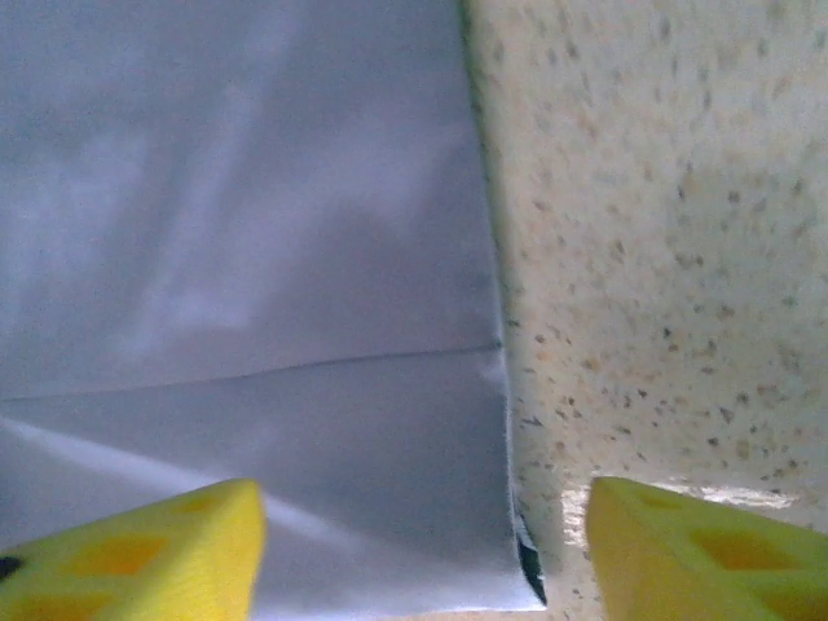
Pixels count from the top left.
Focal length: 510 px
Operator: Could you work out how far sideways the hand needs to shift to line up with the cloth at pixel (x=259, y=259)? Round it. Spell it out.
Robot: Left six centimetres
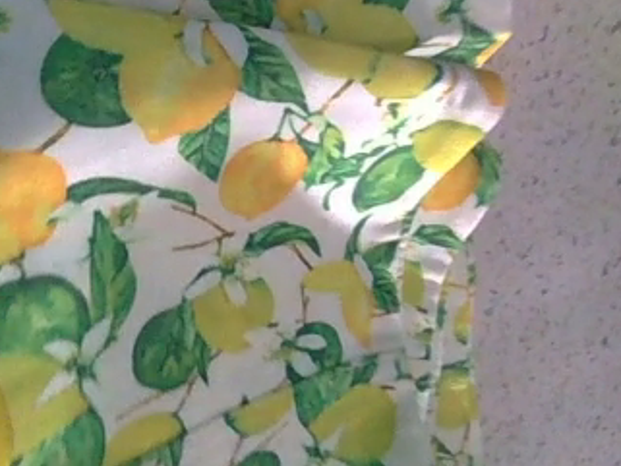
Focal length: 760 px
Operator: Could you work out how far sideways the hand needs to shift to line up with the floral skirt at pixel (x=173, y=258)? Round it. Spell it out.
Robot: Left four centimetres
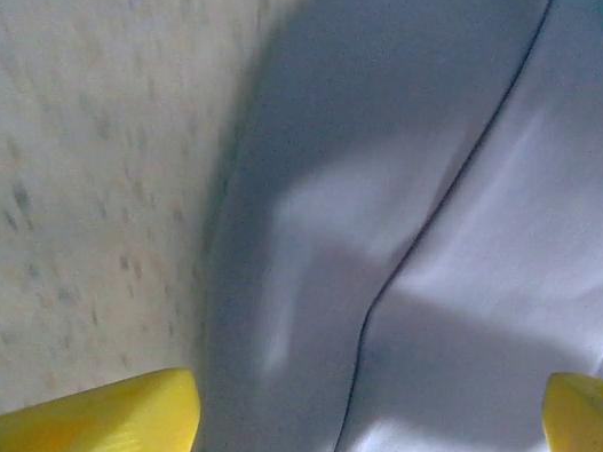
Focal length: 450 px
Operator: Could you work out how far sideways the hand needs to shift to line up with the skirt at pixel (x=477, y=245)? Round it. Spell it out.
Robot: Right three centimetres
